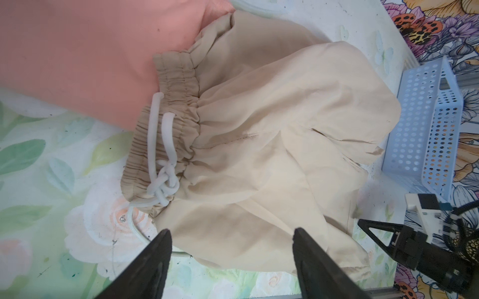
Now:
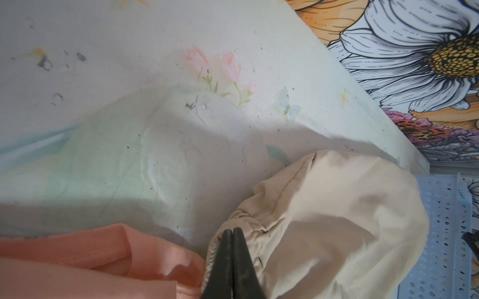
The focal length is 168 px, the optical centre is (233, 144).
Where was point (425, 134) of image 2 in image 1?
[420, 35]
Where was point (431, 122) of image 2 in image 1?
[423, 13]
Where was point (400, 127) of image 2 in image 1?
[397, 28]
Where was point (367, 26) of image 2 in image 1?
out of view
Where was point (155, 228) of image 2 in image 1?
out of view
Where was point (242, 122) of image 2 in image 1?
out of view
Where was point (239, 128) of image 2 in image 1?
out of view
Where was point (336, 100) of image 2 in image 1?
out of view
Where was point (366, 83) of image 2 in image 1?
out of view
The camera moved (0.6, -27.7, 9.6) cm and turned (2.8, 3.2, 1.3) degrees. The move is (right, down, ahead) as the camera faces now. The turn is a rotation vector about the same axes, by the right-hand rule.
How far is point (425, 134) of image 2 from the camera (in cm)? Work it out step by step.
Same point in image 1: (420, 35)
Lens distortion: small, but non-square pixels can throw off triangulation
Estimated depth ~ 47.0 cm
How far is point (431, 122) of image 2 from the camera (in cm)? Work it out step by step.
Same point in image 1: (423, 13)
Lens distortion: small, but non-square pixels can throw off triangulation
Estimated depth ~ 41.1 cm
